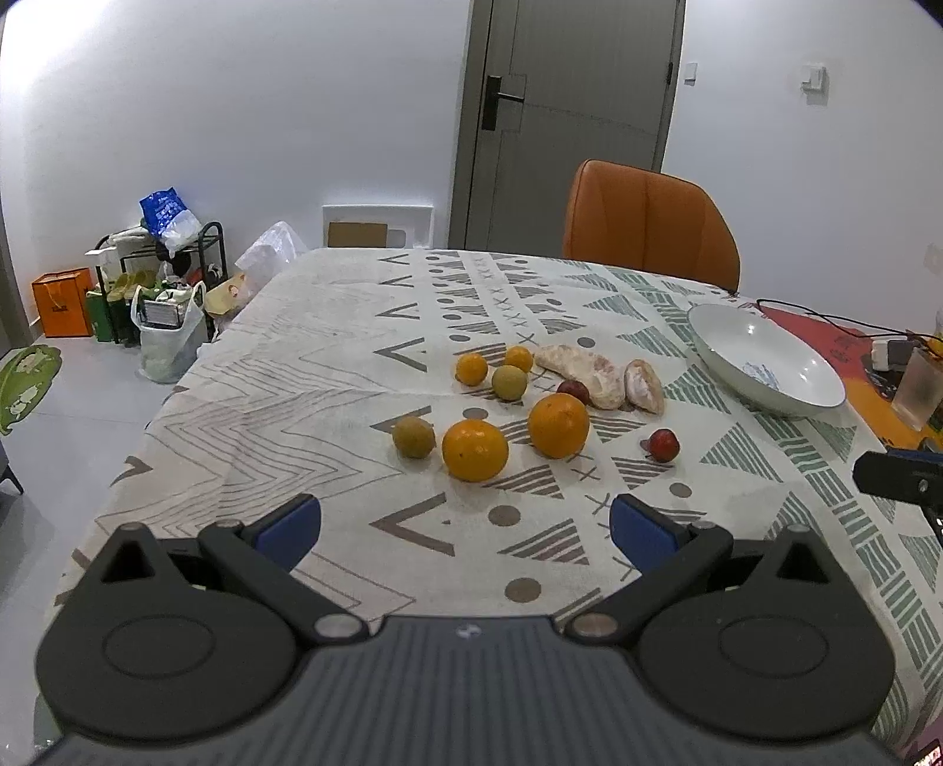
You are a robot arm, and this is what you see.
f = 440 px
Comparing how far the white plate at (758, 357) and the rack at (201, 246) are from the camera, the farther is the rack.
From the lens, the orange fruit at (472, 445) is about 10 inches away.
